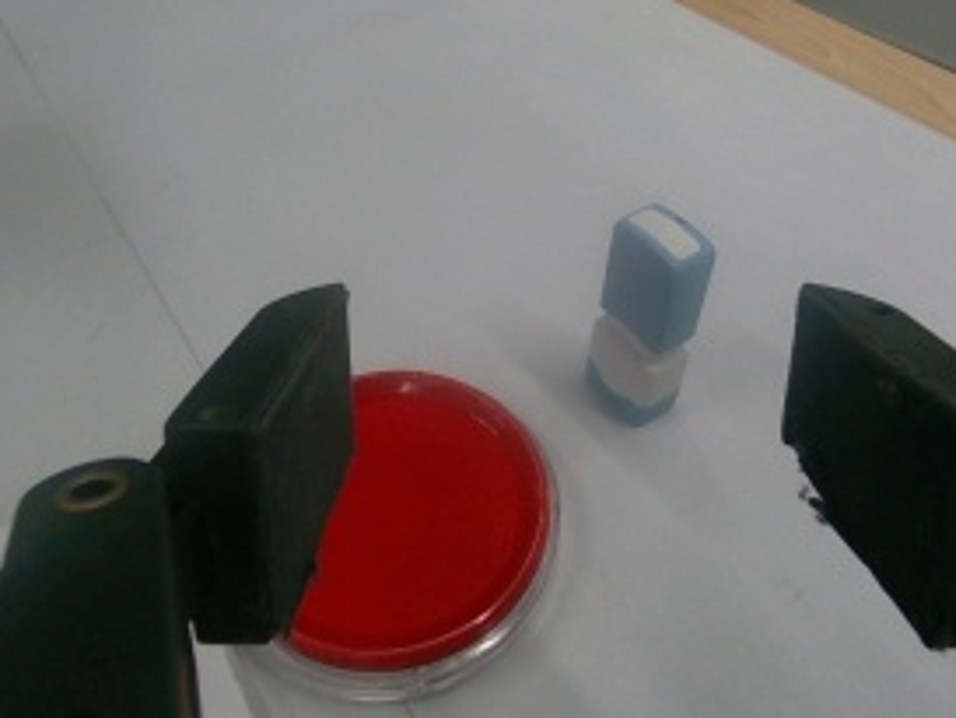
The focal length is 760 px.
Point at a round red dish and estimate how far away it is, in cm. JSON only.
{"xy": [435, 551], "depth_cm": 17.3}
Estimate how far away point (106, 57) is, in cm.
35.2
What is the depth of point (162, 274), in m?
0.25
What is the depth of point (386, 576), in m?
0.17
